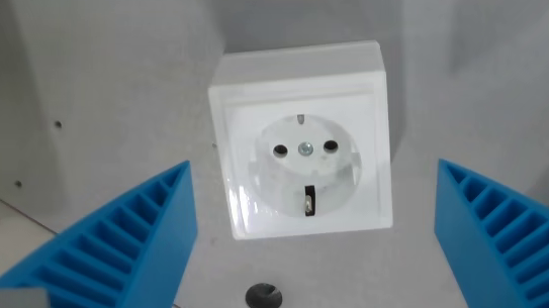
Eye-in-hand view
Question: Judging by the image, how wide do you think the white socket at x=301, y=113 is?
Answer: 6.0 cm

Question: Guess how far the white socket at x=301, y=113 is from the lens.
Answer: 21.0 cm

